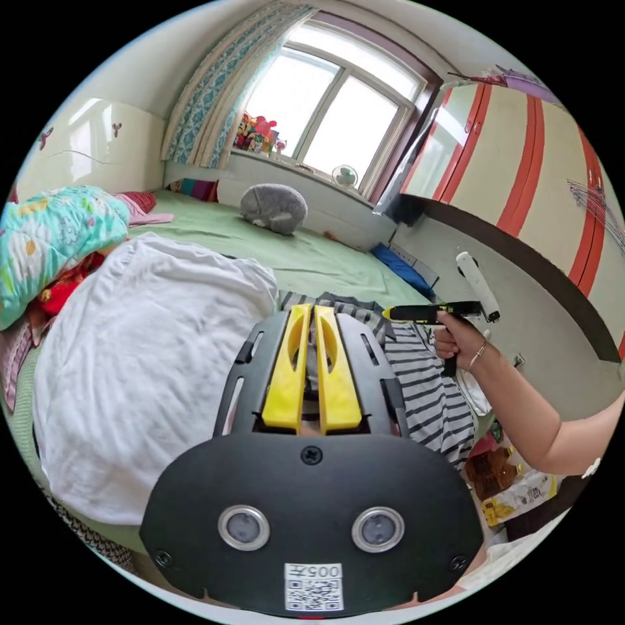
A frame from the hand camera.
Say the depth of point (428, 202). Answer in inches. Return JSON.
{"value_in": 37}

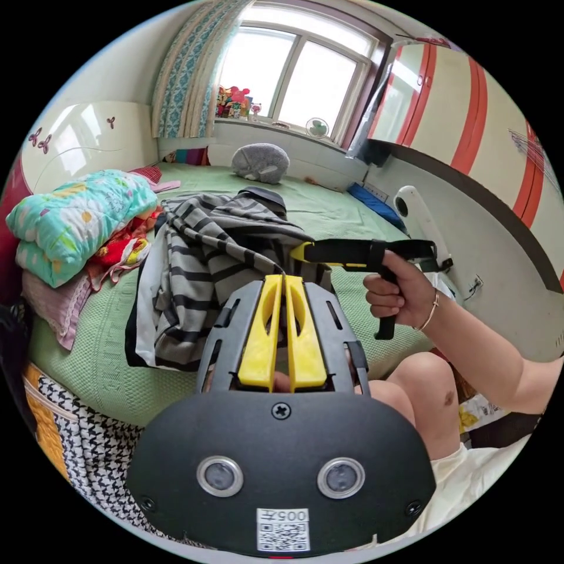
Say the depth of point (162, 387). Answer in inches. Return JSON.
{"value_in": 7}

